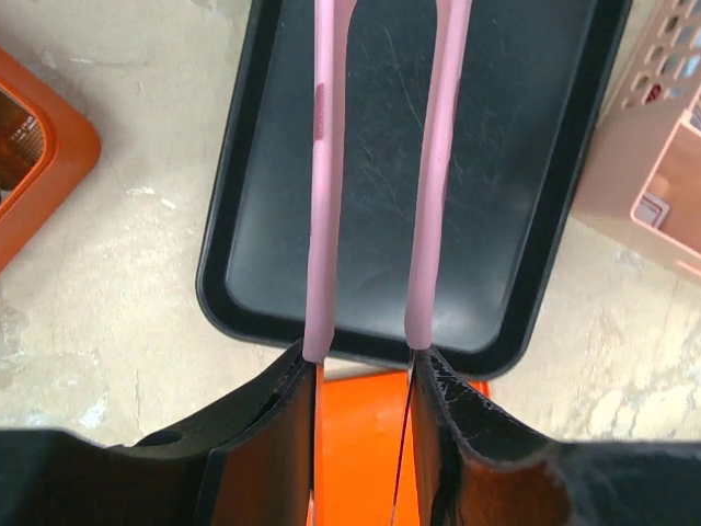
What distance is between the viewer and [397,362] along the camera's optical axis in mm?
340

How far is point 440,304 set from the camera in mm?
356

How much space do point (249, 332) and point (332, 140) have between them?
0.227 meters

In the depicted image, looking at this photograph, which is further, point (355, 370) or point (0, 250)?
point (355, 370)

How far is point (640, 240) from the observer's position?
31.1cm

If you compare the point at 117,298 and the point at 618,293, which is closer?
the point at 117,298

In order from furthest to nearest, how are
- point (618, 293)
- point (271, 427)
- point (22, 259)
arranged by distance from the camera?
1. point (618, 293)
2. point (22, 259)
3. point (271, 427)

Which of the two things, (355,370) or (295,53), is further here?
(355,370)

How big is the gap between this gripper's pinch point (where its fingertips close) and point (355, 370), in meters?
0.217

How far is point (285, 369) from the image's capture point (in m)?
0.111

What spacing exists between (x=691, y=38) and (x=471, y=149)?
0.499ft

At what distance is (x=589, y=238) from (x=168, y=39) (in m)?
0.333

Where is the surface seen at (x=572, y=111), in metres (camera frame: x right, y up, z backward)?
(0.163, 0.111, -0.332)

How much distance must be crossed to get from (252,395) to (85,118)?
0.925 feet

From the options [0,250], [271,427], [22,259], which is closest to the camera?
[271,427]

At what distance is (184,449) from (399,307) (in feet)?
0.969

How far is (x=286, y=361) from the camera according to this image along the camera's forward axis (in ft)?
0.390

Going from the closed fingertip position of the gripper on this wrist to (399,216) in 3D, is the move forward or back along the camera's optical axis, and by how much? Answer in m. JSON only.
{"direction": "forward", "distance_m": 0.193}

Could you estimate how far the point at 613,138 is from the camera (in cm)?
31.1

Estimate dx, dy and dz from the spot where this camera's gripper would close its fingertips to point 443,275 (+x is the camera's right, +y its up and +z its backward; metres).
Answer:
(0.065, 0.017, -0.204)

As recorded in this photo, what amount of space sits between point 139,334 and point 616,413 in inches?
15.37

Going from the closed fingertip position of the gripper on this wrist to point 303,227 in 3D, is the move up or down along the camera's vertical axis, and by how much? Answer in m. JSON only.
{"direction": "up", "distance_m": 0.051}

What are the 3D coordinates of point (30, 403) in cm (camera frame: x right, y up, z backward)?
(-22.1, -9.8, -34.2)

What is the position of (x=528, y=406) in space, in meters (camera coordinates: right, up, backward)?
(0.149, -0.120, -0.380)

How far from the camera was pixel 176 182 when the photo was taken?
325 mm

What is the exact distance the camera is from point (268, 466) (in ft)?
0.260

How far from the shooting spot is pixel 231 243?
33.3cm
